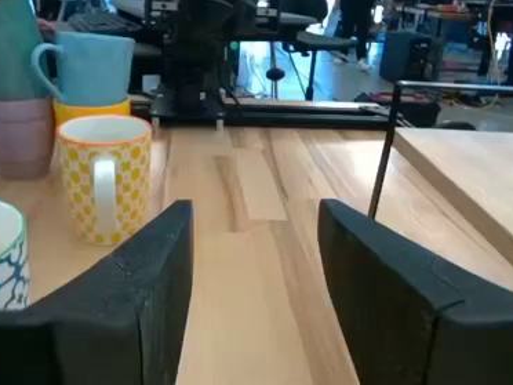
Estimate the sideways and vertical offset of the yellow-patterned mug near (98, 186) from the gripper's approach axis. It's 10.6cm to the left and 10.8cm down in the gripper's frame.
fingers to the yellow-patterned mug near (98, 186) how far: Something like 27.5cm.
